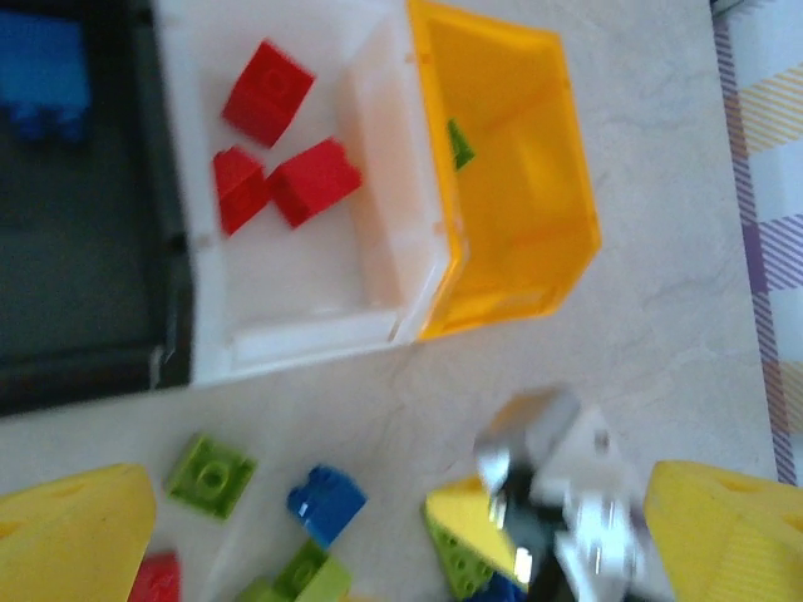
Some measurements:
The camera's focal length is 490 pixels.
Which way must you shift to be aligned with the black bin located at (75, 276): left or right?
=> left
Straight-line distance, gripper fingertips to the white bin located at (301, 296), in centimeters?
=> 20.5
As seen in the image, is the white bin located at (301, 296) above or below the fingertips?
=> Above.
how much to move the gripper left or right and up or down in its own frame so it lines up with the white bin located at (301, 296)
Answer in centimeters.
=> left 5.4 and down 5.0
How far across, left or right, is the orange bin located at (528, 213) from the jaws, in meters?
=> right 0.094
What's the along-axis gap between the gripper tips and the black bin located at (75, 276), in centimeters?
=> 14.6
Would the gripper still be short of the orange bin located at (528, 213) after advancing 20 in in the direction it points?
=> No.
